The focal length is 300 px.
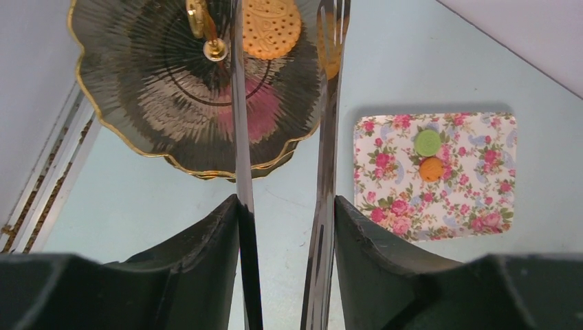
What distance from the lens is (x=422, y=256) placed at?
0.076 m

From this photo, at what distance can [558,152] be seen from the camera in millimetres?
542

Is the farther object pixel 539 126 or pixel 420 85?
pixel 539 126

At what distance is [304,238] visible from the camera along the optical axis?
483mm

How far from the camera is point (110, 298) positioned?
0.145ft

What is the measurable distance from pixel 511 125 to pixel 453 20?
0.681 ft

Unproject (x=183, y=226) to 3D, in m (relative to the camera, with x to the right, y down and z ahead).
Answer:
(-0.170, 0.094, 0.454)

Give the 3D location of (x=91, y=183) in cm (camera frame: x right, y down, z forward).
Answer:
(-29.5, 2.7, 42.9)

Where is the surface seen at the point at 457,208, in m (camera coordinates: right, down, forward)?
(0.289, 0.076, 0.518)

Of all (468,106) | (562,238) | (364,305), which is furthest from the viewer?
(562,238)

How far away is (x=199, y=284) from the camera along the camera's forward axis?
0.249ft

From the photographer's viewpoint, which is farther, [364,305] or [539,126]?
[539,126]

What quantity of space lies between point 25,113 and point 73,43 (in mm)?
113

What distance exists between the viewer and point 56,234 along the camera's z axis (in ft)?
1.407

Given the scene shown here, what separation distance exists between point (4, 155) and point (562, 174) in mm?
898

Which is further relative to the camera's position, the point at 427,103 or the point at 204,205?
the point at 427,103

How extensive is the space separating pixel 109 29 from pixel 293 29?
0.406 feet

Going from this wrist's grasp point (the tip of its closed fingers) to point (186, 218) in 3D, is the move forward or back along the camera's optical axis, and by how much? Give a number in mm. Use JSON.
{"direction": "forward", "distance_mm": 303}

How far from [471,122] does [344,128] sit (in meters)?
0.227

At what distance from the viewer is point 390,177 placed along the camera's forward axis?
1.616 feet

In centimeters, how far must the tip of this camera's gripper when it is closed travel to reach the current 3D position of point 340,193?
34.6

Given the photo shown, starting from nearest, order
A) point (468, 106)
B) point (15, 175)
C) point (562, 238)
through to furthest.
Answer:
1. point (15, 175)
2. point (468, 106)
3. point (562, 238)

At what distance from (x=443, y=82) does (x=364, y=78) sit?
142mm

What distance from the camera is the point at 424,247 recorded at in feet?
1.673

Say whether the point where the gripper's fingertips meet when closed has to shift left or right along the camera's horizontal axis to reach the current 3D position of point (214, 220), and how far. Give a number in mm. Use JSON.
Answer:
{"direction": "left", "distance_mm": 26}

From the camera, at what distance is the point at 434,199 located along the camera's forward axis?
1.669ft

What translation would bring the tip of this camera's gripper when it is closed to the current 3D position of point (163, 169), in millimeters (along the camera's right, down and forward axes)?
(-191, -12, 291)
